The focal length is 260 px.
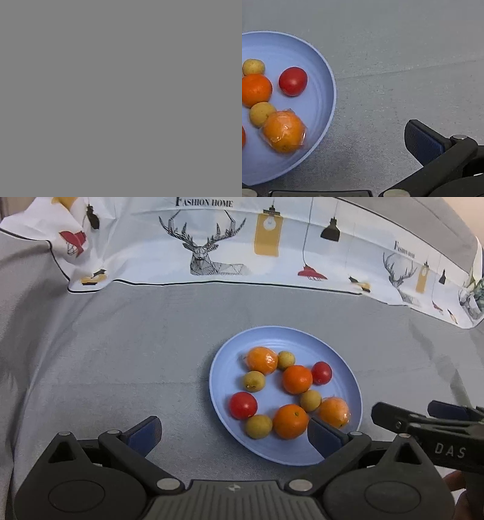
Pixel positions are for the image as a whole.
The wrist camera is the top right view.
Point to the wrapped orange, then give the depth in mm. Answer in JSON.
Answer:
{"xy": [284, 130], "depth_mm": 223}

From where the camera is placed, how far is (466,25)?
0.353m

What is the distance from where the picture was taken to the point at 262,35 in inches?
11.93

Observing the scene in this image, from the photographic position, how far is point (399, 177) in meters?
0.239

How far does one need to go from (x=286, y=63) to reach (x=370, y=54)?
0.103m

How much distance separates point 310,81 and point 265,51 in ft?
0.245

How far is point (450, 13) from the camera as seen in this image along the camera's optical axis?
14.35 inches

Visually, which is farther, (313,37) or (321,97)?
(313,37)

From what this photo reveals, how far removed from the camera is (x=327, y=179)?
0.234m

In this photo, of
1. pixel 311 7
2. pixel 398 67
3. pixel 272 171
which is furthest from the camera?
pixel 311 7

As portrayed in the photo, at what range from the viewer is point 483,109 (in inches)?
11.10

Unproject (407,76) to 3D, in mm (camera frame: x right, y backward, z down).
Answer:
(52, -303, -25)

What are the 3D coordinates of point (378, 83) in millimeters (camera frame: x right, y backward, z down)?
(17, -296, -17)

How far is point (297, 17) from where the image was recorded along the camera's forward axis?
0.350m

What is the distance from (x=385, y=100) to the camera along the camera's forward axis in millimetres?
285

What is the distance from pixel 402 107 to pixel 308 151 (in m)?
0.114

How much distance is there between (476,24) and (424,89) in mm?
151
